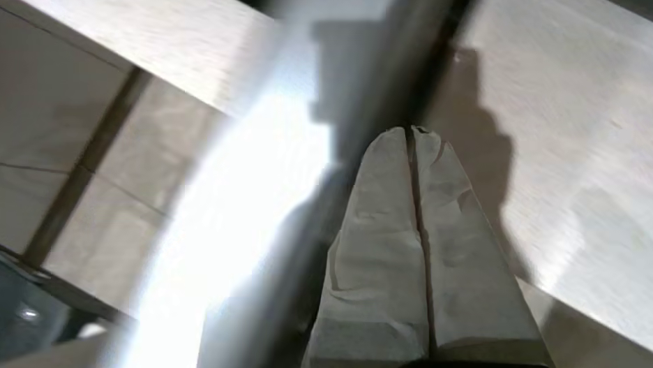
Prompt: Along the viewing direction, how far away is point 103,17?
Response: approx. 18.2 inches

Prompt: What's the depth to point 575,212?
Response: approx. 13.7 inches

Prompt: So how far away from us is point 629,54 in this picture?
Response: approx. 13.5 inches

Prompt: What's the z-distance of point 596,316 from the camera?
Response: approx. 13.4 inches

